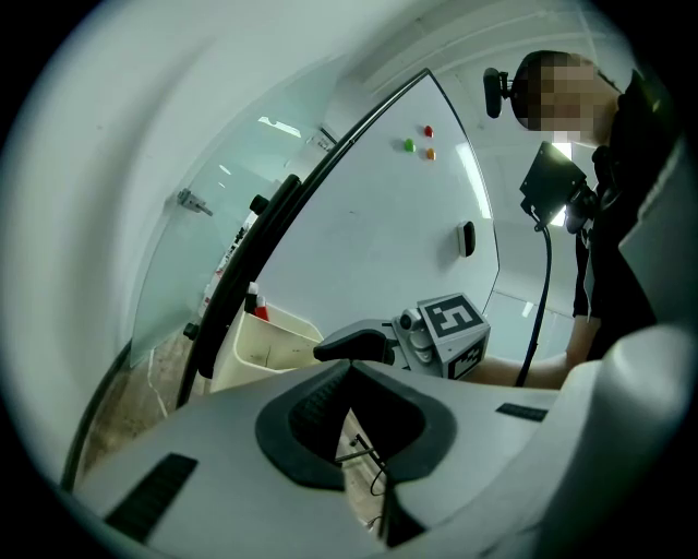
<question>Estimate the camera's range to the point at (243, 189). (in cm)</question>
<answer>About 107.8cm.</answer>
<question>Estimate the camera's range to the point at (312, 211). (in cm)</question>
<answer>About 22.2cm.</answer>
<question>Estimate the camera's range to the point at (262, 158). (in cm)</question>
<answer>About 110.9cm.</answer>
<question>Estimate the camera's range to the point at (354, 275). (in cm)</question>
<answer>About 28.6cm.</answer>
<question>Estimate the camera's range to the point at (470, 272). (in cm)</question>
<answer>About 56.6cm.</answer>
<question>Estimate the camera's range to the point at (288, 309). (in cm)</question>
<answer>About 24.0cm.</answer>
